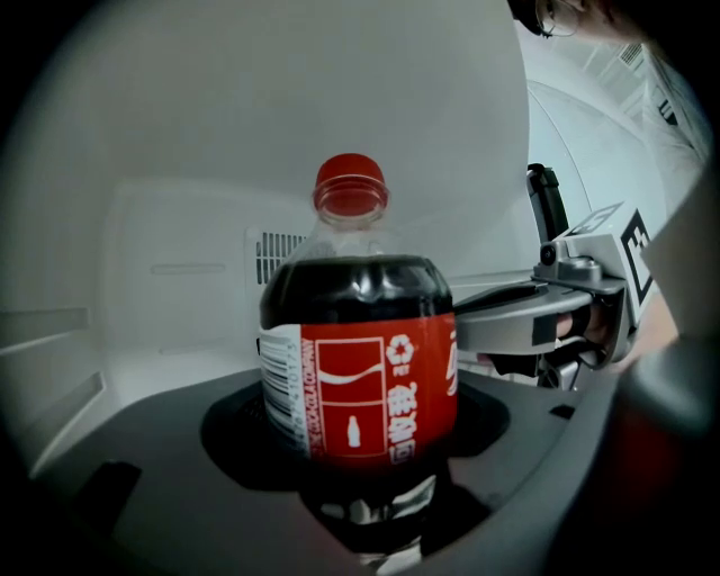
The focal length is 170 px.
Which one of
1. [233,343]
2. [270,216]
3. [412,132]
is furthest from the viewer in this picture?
[270,216]

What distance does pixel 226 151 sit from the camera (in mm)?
79

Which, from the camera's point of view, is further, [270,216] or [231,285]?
[270,216]

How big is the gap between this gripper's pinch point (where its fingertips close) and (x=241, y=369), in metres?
0.11

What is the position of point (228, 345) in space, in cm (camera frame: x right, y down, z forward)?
(-10.4, 4.6, 11.1)

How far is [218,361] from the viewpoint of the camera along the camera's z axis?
0.10 metres

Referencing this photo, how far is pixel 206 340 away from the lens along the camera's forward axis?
0.10 metres

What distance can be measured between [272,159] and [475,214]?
0.781 feet

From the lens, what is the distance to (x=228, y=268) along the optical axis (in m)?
0.12

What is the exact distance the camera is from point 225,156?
83mm

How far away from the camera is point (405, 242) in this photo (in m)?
0.27

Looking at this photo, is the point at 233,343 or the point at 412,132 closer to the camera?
the point at 412,132

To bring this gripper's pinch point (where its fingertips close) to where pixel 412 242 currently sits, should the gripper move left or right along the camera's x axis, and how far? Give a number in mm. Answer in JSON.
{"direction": "right", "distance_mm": 75}

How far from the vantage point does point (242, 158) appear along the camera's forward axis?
9.0 cm

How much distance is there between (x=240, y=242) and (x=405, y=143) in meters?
0.15

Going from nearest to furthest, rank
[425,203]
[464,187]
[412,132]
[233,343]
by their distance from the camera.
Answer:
[412,132]
[233,343]
[464,187]
[425,203]

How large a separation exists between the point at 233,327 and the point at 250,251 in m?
0.07

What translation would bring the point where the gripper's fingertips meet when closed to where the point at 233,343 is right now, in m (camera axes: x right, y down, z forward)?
(-0.110, -0.008, 0.003)

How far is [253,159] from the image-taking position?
0.314 feet

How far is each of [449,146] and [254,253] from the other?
0.610ft

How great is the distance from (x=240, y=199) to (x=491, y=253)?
28.4 cm

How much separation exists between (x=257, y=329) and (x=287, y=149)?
0.467ft

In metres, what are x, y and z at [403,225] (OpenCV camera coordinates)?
(0.071, -0.103, 0.269)

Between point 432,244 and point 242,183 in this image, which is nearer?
point 242,183

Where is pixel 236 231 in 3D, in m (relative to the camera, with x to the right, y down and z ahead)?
(-0.103, -0.047, 0.119)

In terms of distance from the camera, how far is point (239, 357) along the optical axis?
0.12 m
